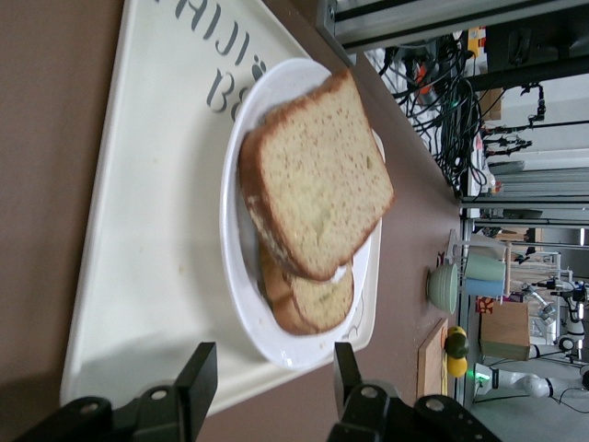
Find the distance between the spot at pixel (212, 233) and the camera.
22.4 centimeters
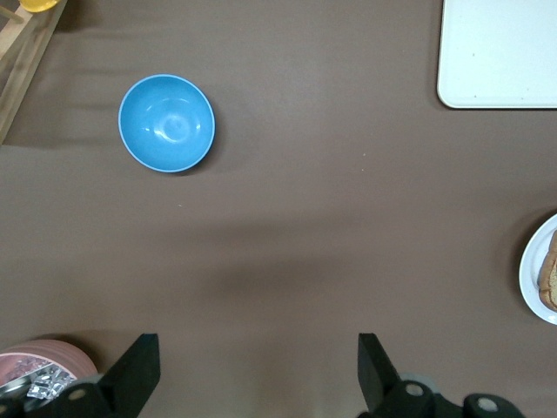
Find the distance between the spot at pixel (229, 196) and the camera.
55.1 centimeters
